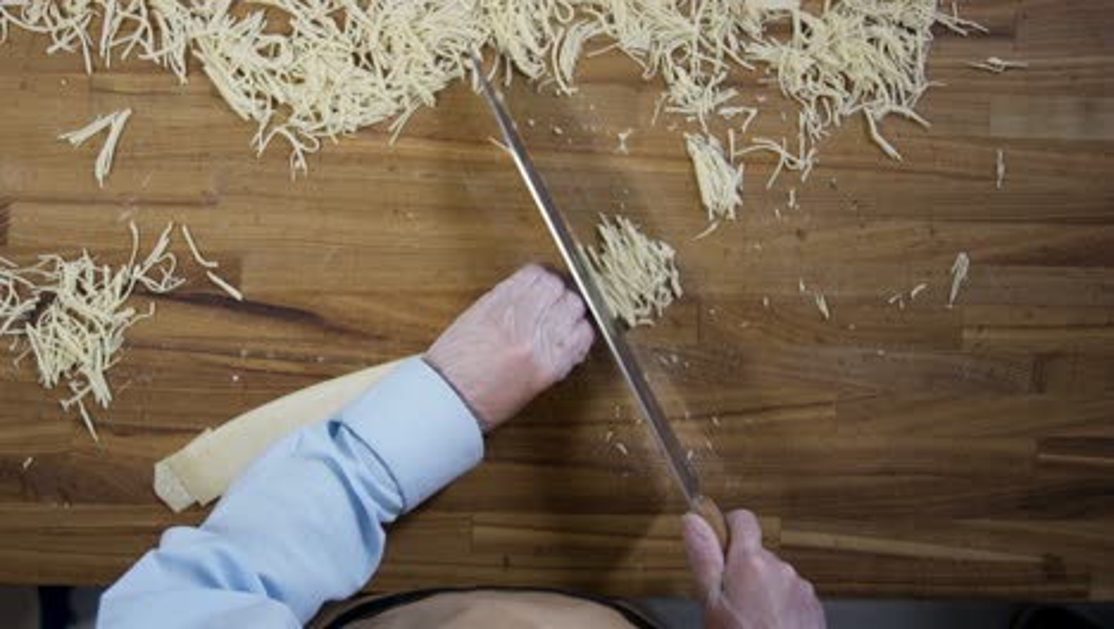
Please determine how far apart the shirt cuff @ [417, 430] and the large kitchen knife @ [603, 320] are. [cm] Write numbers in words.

Fifteen centimetres

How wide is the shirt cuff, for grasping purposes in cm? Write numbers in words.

Nine centimetres

